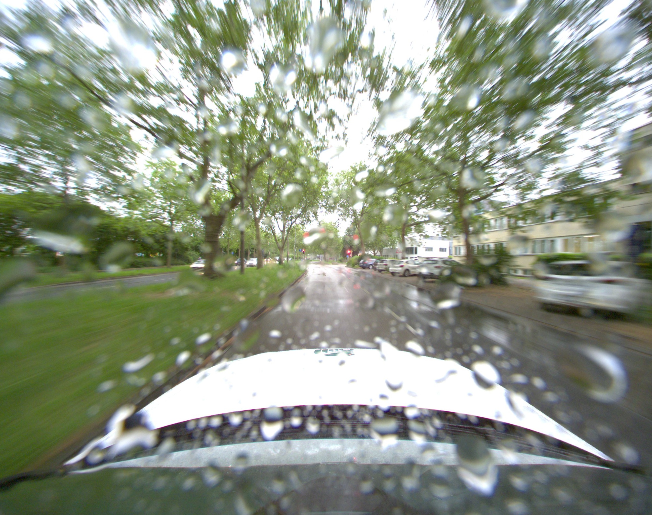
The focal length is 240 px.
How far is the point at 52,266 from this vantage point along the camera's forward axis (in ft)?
75.7

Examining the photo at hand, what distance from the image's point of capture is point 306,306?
7279 millimetres

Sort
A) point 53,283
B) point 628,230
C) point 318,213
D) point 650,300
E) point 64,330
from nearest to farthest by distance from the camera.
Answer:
point 64,330 → point 650,300 → point 628,230 → point 53,283 → point 318,213

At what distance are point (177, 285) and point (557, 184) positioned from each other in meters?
17.7

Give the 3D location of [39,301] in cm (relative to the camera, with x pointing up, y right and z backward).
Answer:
(-110, -712, -597)

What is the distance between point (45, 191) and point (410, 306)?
27.4 metres

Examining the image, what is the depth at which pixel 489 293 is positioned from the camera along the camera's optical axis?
10079 mm

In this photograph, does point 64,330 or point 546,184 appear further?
point 546,184

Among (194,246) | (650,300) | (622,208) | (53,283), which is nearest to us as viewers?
(650,300)

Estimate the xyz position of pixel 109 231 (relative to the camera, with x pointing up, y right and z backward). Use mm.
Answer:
(2591, -23330, -25754)

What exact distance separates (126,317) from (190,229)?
120 feet

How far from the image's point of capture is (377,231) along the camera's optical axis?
38854 mm

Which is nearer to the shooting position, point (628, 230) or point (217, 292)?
point (217, 292)

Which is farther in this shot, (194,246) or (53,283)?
(194,246)

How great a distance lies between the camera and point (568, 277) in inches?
250

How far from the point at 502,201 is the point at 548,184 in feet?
8.07

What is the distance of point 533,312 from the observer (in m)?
6.63

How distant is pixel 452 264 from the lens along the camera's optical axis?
12.5 meters

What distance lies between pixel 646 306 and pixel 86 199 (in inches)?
1259

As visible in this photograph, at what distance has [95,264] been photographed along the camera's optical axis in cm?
2647

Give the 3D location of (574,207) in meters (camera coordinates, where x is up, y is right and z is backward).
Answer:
(2.36, 12.00, -11.99)

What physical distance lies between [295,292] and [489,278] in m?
10.2

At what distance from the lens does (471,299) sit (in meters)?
8.78
